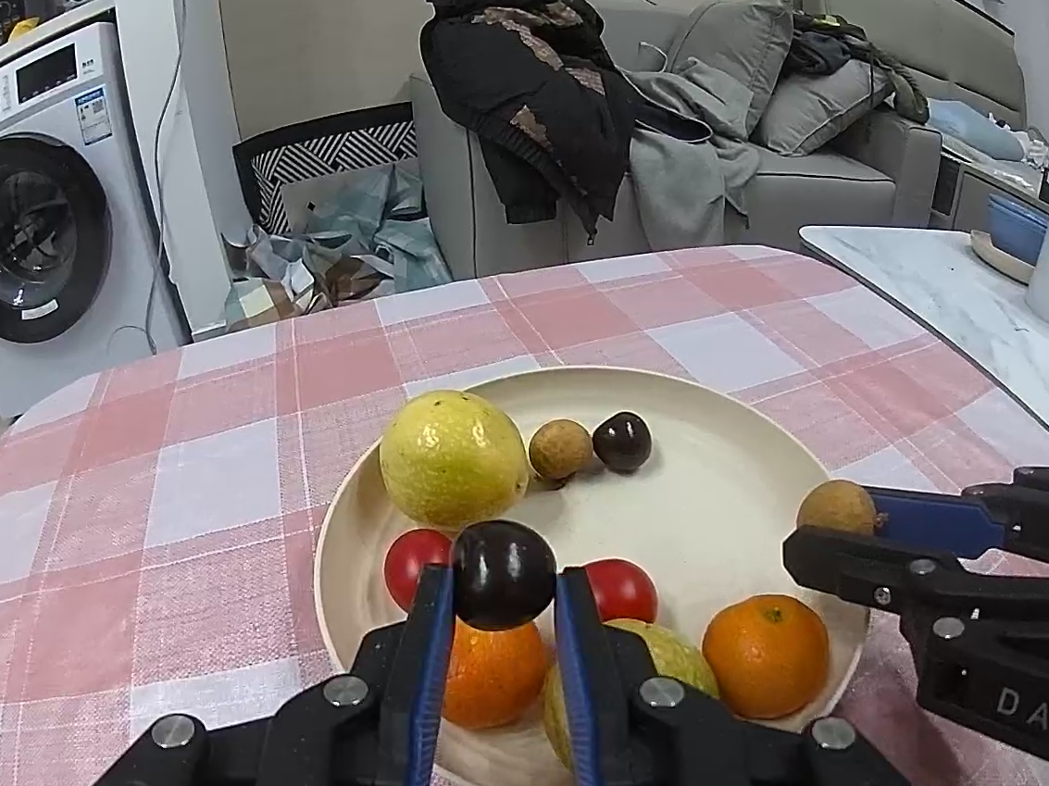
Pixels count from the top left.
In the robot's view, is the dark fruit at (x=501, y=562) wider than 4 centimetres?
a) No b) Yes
a
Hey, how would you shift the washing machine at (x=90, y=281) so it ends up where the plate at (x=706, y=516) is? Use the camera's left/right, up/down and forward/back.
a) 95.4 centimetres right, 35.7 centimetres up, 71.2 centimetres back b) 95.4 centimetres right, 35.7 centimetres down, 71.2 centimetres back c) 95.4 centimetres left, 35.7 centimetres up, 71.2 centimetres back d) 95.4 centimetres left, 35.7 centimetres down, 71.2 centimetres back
b
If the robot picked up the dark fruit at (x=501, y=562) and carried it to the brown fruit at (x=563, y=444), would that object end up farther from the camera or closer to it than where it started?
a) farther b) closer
a
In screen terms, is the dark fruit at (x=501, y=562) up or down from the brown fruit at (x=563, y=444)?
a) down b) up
a
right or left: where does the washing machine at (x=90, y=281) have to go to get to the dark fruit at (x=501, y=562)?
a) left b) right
b
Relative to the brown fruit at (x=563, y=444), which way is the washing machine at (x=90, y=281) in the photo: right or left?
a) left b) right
a
